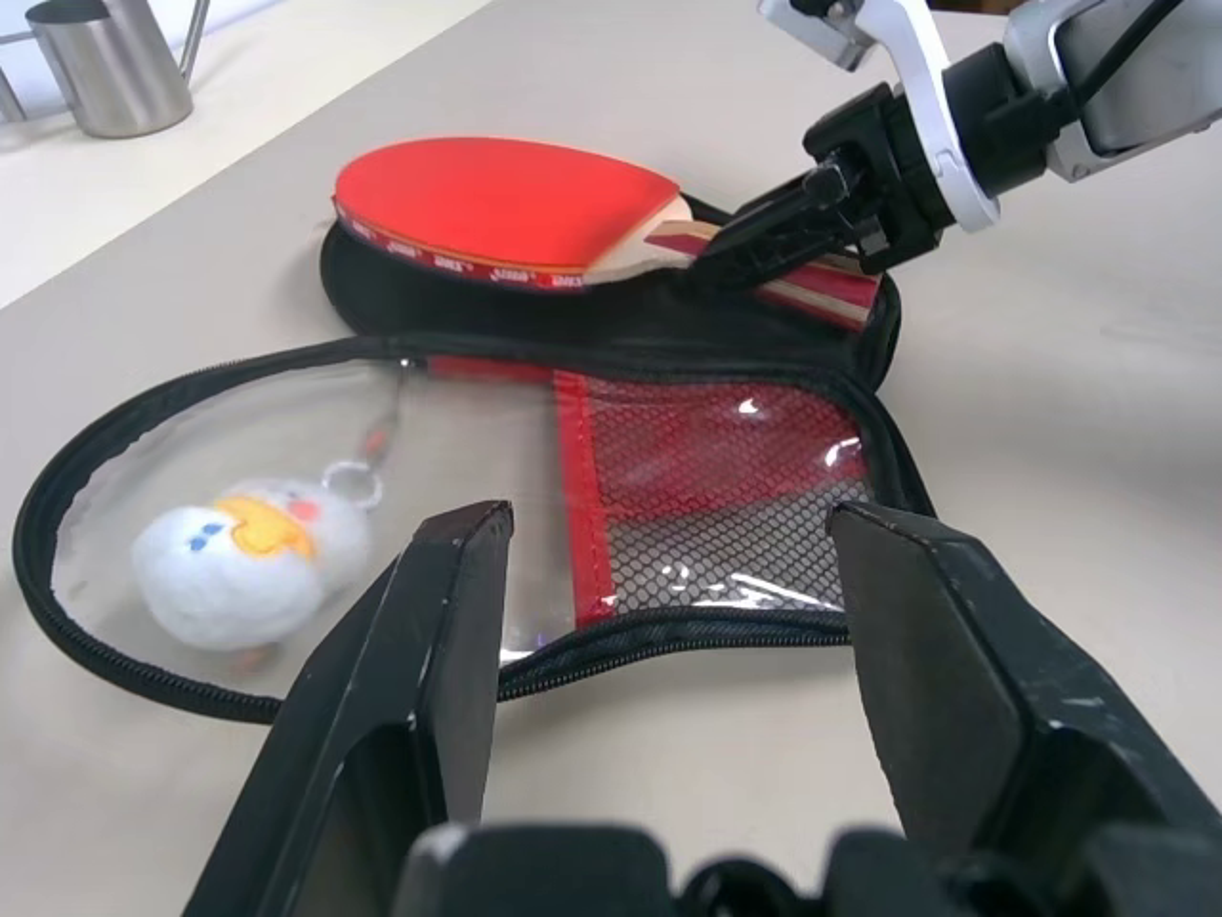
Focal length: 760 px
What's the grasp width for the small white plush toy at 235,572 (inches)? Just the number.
1.7
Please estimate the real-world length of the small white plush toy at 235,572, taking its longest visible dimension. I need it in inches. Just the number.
2.5
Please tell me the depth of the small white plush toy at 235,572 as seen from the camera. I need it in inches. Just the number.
7.4
